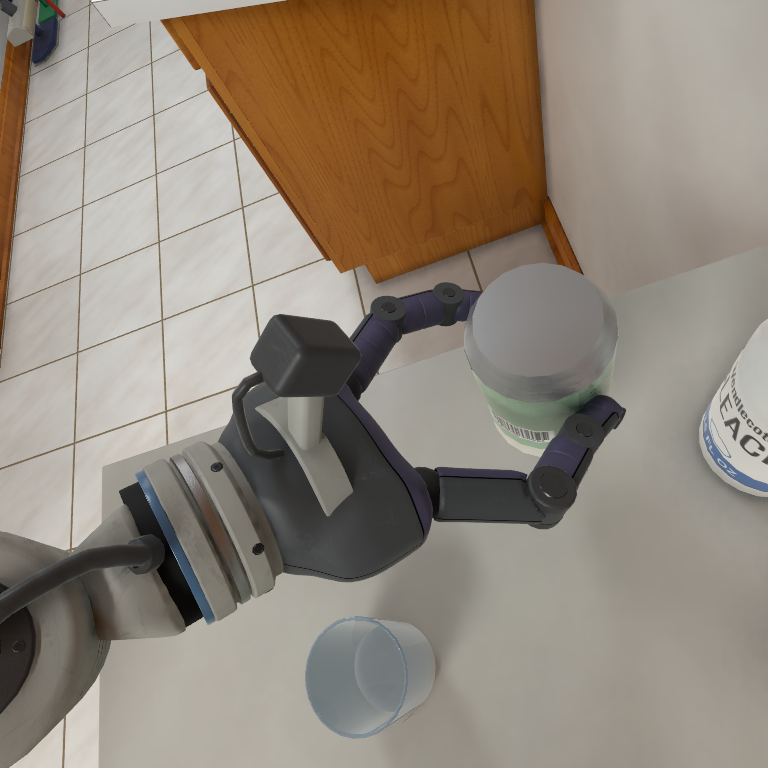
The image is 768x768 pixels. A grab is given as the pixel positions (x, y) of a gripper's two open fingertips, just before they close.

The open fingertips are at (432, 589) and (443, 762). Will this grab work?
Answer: No

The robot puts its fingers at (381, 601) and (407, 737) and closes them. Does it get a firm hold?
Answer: Yes

